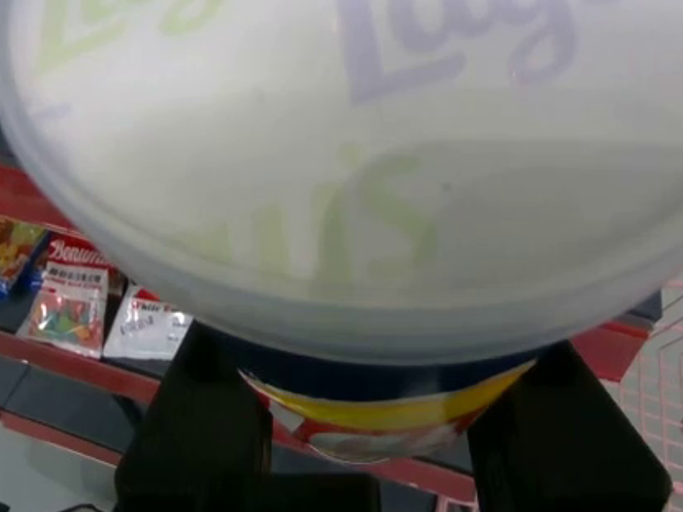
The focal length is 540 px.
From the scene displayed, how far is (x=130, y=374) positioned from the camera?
71.3 centimetres

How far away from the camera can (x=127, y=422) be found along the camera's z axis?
1.058 m

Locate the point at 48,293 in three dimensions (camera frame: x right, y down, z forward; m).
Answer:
(-0.412, 0.053, 0.737)

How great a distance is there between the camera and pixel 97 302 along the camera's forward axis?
0.726 metres

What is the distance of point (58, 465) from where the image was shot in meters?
1.066

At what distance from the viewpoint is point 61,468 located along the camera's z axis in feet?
3.487

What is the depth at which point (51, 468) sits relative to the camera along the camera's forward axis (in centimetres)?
106.4

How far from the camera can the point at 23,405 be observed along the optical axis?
1.075m

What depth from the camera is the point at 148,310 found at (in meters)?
0.718

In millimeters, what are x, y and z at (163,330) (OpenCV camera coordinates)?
(-239, 99, 713)

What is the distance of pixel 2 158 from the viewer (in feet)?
1.150
